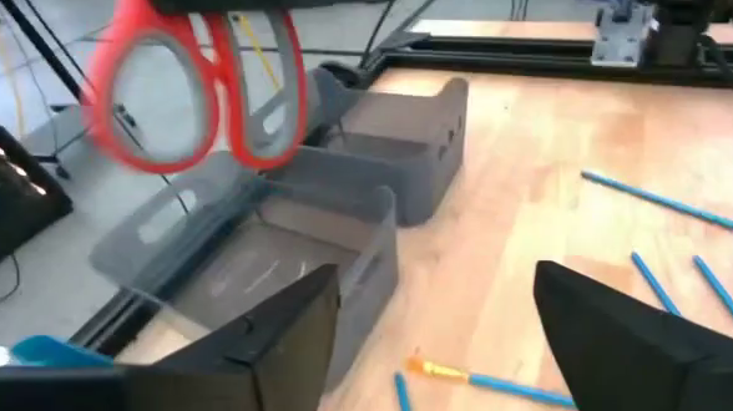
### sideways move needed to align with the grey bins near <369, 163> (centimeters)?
left 3.1

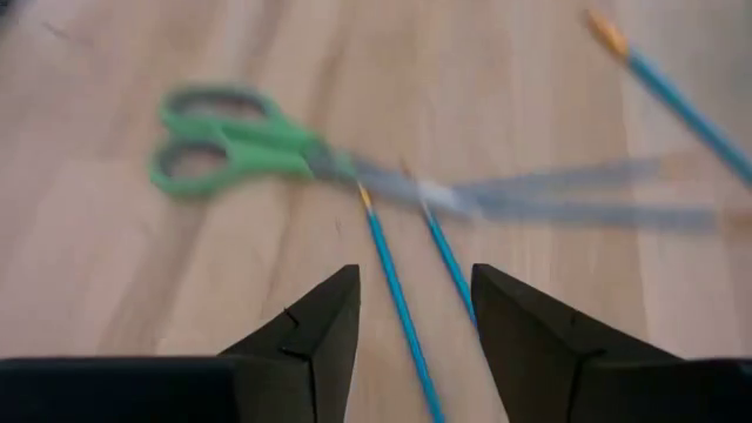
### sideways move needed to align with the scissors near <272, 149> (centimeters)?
left 7.0

